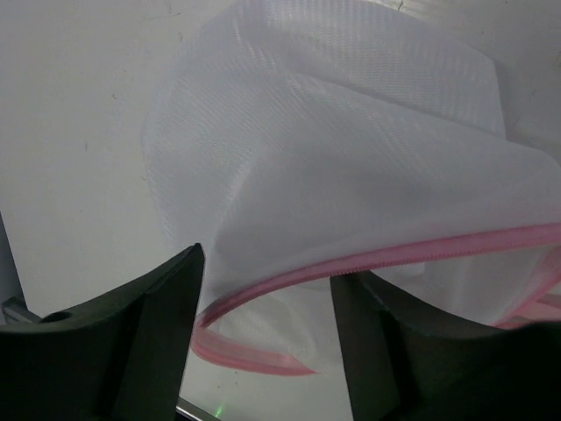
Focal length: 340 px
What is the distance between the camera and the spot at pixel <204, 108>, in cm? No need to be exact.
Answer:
Approximately 20 centimetres
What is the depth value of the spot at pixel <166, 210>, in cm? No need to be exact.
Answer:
Approximately 25 centimetres
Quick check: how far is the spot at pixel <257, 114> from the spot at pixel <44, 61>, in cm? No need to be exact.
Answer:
Approximately 16 centimetres
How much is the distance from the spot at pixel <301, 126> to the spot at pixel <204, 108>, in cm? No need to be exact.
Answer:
Approximately 6 centimetres
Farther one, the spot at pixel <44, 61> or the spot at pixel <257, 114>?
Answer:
The spot at pixel <44, 61>
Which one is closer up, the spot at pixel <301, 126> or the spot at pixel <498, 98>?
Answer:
The spot at pixel <498, 98>
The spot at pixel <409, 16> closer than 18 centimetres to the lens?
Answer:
Yes
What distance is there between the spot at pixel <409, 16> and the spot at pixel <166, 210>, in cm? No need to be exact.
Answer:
Approximately 19 centimetres
